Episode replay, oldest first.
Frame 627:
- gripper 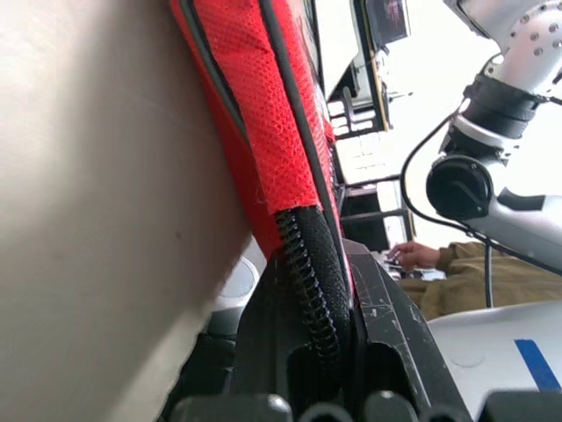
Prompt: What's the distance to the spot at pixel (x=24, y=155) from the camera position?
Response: 0.067 metres

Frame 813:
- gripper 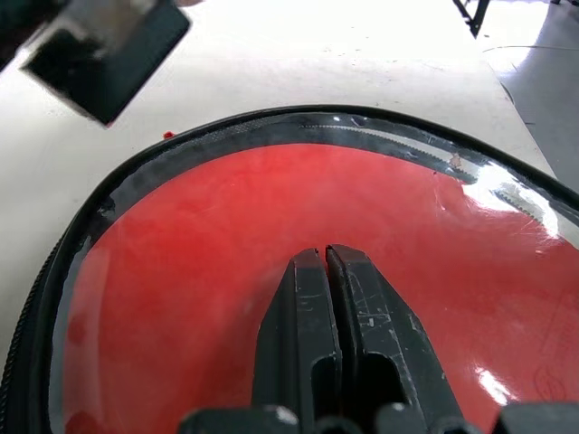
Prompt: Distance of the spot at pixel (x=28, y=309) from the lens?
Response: 0.094 metres

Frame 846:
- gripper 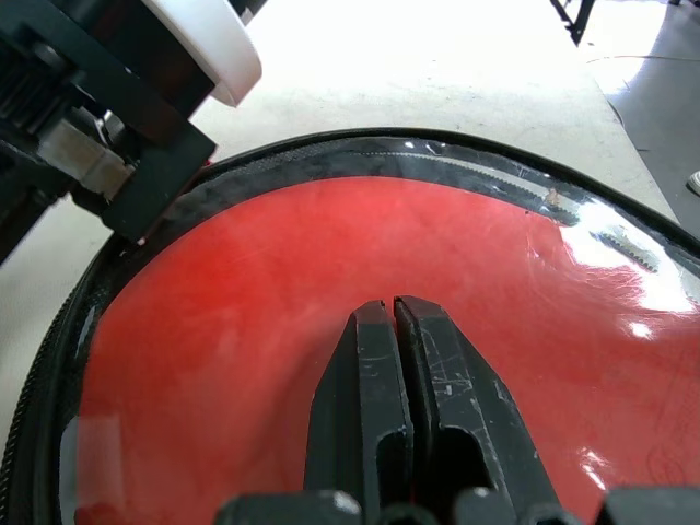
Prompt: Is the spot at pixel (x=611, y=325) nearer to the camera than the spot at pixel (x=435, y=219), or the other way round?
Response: the spot at pixel (x=611, y=325)

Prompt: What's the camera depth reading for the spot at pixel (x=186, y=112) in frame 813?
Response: 0.205 metres

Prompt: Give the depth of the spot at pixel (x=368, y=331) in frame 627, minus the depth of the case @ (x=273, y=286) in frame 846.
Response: -0.057 metres

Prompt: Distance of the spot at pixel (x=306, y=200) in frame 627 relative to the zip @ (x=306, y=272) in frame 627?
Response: 0.013 metres

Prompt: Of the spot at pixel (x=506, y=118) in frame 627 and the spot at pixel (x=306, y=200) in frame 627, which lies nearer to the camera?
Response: the spot at pixel (x=306, y=200) in frame 627

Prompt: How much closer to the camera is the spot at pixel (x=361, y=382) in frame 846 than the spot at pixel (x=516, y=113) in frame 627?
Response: 0.214 metres

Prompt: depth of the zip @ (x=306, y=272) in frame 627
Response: 0.062 metres

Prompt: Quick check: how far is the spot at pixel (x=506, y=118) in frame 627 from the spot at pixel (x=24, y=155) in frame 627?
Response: 0.330 metres

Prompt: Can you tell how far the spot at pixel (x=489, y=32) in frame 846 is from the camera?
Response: 0.288 metres

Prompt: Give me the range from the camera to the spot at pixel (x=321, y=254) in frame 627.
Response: 0.062 metres

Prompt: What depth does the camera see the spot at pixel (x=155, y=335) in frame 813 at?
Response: 0.094 metres

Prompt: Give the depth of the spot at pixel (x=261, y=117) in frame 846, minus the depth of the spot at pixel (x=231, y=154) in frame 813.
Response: 0.071 metres

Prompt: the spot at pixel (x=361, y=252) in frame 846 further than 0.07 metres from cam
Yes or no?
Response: yes

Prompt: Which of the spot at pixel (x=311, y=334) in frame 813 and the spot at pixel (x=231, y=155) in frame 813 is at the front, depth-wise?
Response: the spot at pixel (x=311, y=334) in frame 813

